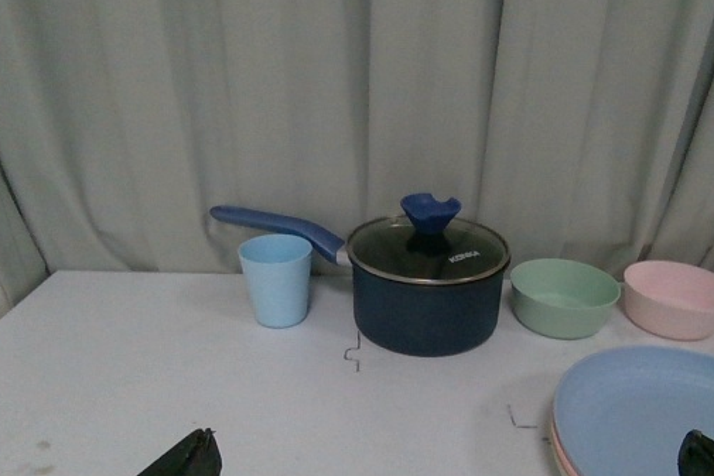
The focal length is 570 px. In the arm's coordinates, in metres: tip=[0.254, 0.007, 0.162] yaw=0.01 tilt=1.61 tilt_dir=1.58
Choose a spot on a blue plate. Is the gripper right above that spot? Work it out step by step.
Blue plate: pixel (627, 407)
Going straight down, the gripper lands: below the picture
Error right in the picture ~ 0.210 m
Error up in the picture ~ 0.313 m
Picture right, in the arm's axes = (cos(yaw), sin(yaw)) = (cos(0.01), sin(0.01)) = (1.000, 0.010)
Picture up, in the arm's axes = (-sin(yaw), cos(yaw)) = (-0.010, 1.000)
Move = error right * picture right + error up * picture up = 0.210 * (1.000, 0.010) + 0.313 * (-0.010, 1.000) = (0.207, 0.315) m
Target = tip + move = (0.254, 0.007) + (0.207, 0.315) = (0.461, 0.322) m
Distance to move = sqrt(0.207**2 + 0.315**2) = 0.377 m
Lined up (within 0.02 m)? 0.377 >= 0.02, so no
